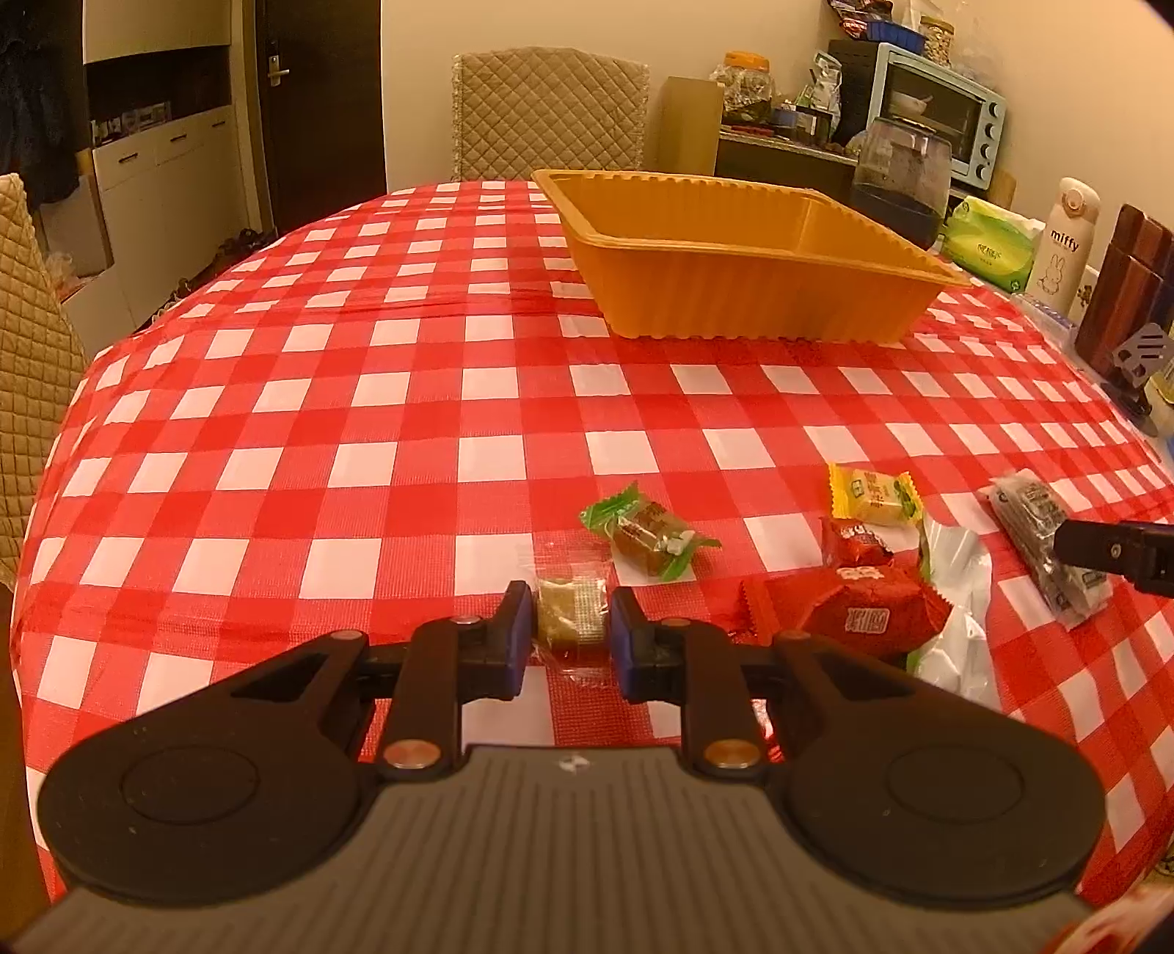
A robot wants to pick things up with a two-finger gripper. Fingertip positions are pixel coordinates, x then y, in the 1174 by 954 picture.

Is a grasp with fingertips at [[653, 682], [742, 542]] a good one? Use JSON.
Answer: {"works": false, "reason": "slips"}

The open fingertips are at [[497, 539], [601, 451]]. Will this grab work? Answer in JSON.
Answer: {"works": false, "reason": "misses"}

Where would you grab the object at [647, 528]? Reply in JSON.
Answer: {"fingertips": [[613, 582], [677, 509]]}

